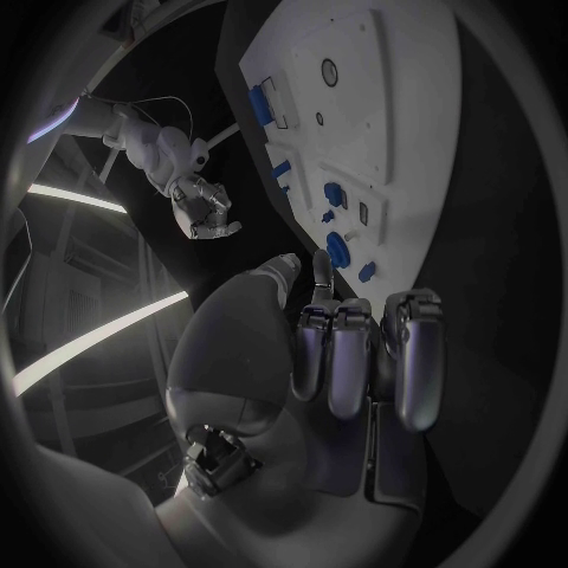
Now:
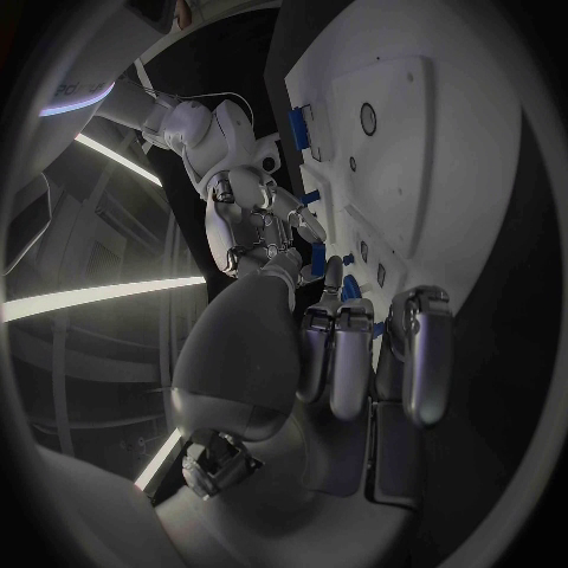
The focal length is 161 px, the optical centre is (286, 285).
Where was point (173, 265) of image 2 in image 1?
[151, 290]
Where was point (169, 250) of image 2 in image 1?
[145, 275]
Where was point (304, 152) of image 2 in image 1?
[267, 127]
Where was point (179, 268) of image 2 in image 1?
[158, 290]
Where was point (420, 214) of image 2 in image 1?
[390, 141]
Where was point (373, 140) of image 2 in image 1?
[336, 89]
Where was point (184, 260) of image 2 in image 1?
[161, 282]
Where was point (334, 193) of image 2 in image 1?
[303, 157]
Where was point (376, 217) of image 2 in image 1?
[350, 159]
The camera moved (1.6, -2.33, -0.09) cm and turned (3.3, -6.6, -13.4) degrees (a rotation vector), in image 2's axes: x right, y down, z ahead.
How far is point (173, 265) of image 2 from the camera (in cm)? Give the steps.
Same point in image 1: (151, 290)
Lens distortion: too large to triangulate
Estimated depth: about 212.5 cm
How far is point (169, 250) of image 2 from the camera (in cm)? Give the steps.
Same point in image 1: (145, 275)
Lens distortion: too large to triangulate
Estimated depth: about 212.3 cm
